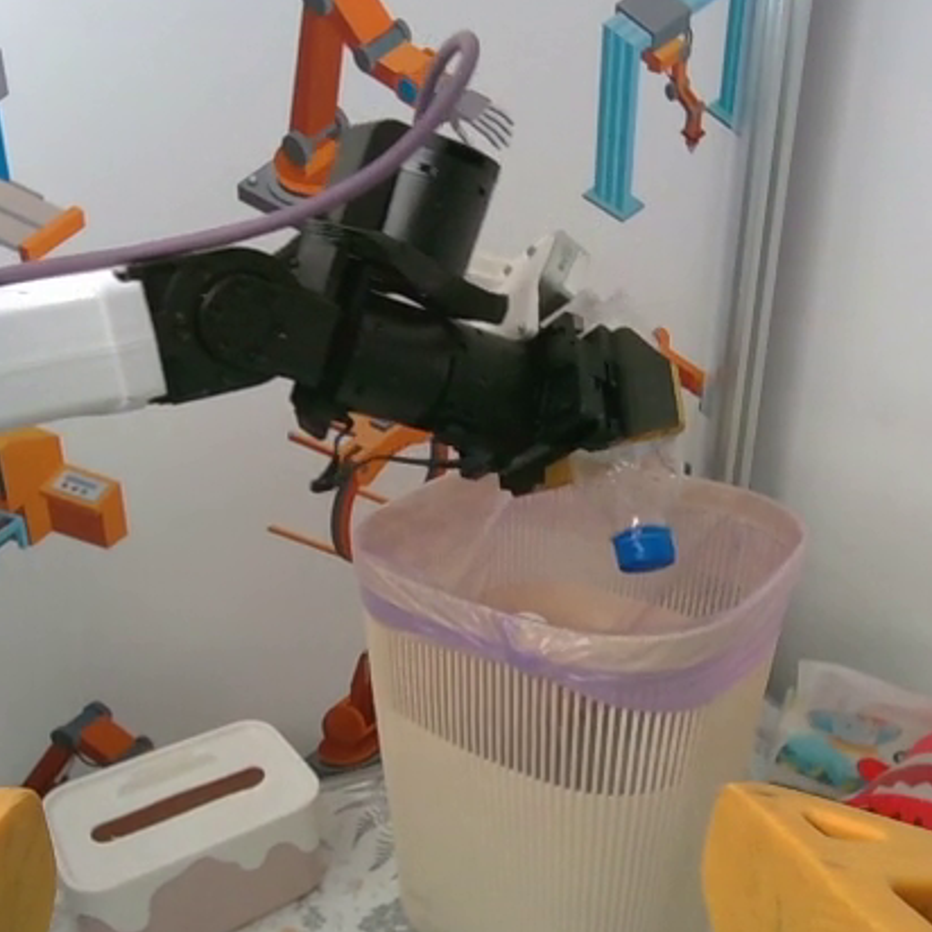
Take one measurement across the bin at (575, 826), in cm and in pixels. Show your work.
Real size ≈ 23.3 cm
Edge pixels: (373, 675), (748, 769)
Size in pixels = √((748 - 373)² + (769 - 675)²) = 387 px
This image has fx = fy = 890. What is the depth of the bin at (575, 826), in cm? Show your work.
Distance from the camera = focal length · real size / size in pixels = 890 · 23.3 / 387 = 53.6 cm
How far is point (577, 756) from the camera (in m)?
0.477
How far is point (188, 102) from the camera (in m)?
0.635
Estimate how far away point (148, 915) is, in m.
0.600
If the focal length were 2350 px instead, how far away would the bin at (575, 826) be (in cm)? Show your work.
Distance from the camera = focal length · real size / size in pixels = 2350 · 23.3 / 387 = 141.5 cm
